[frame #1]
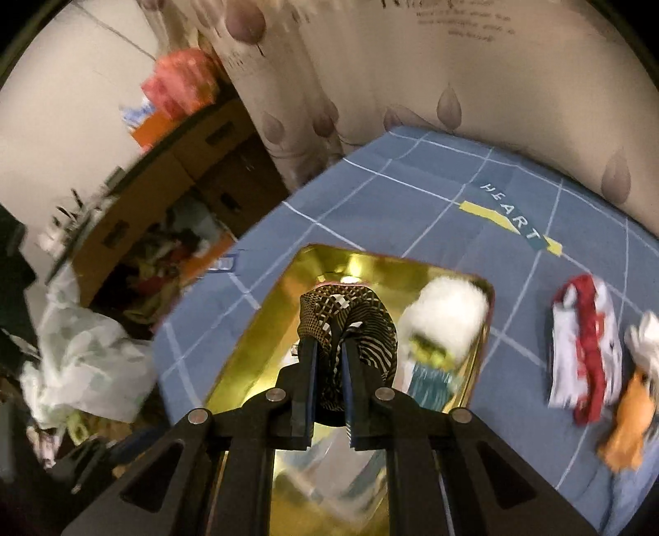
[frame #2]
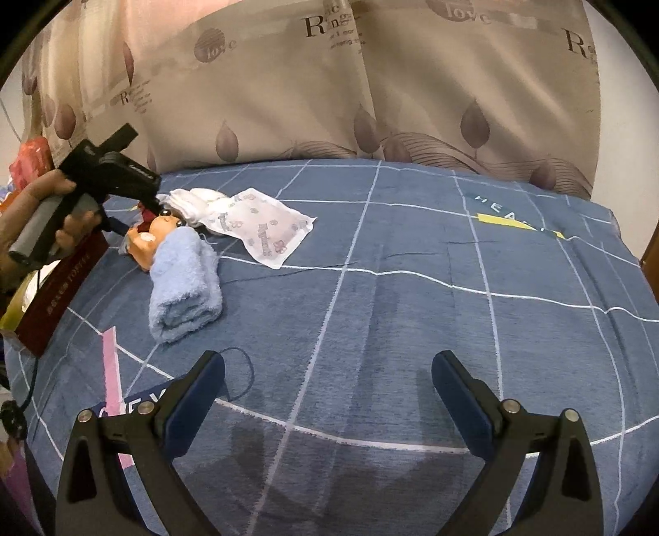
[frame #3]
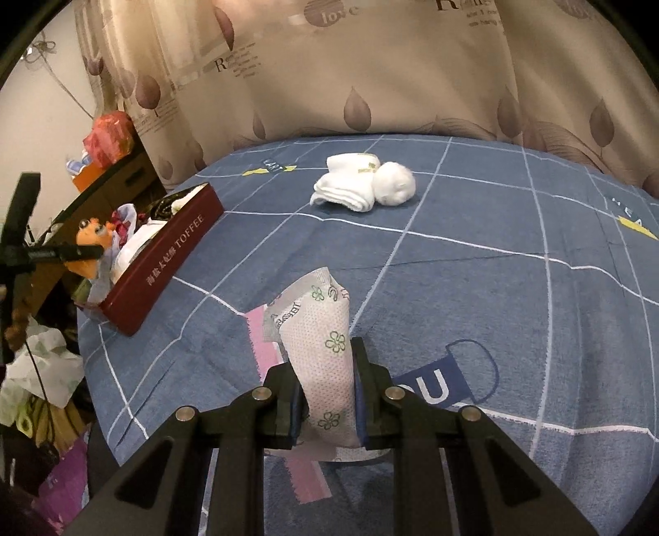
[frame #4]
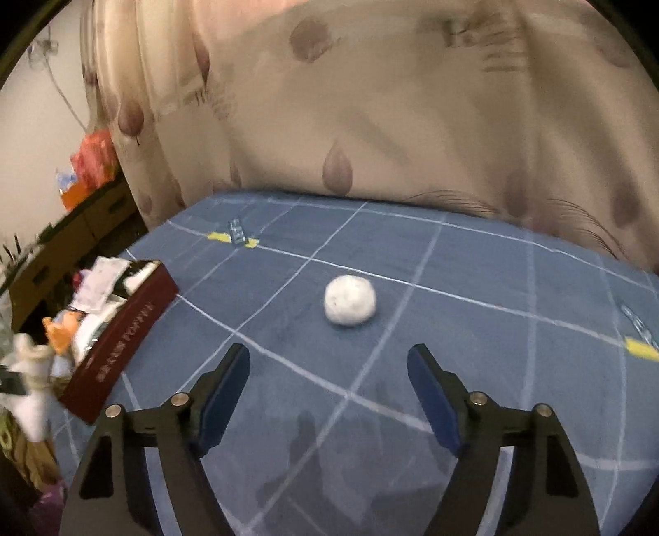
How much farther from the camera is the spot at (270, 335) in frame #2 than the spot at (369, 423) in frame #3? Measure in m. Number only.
0.10

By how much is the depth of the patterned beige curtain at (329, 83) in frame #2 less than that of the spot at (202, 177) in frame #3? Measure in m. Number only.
0.22

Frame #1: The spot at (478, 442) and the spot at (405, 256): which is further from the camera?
spot at (405, 256)

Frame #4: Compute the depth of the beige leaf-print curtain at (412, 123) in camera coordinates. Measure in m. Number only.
0.27

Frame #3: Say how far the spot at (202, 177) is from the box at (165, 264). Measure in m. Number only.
0.39

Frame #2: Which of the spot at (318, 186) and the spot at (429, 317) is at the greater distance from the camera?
spot at (318, 186)

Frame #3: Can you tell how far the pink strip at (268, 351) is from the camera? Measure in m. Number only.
0.16

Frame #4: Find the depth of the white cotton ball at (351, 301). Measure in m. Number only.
0.20

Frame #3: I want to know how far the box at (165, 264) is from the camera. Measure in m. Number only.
0.25

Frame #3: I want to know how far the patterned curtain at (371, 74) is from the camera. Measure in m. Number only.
0.33

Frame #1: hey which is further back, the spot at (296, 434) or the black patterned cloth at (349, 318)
black patterned cloth at (349, 318)

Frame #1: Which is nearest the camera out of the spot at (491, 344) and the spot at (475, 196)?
spot at (491, 344)

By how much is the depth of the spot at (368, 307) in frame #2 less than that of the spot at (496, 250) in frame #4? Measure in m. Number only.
0.08

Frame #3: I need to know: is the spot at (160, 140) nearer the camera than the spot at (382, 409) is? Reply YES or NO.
NO

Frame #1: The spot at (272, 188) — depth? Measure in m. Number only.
0.85

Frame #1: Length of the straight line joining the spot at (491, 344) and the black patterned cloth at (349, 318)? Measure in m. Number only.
0.14

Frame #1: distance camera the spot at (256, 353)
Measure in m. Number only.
0.22

